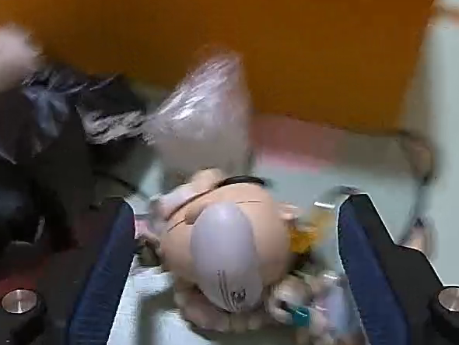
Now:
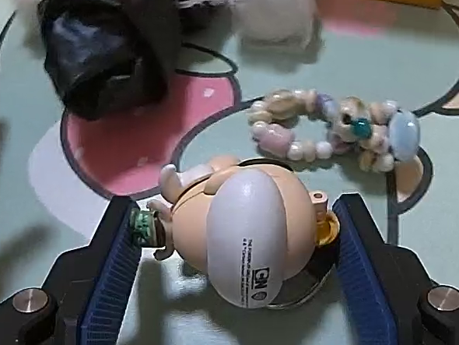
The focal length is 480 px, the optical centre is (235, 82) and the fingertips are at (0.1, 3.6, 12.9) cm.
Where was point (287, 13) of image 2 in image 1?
[215, 151]
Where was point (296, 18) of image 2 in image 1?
[226, 154]
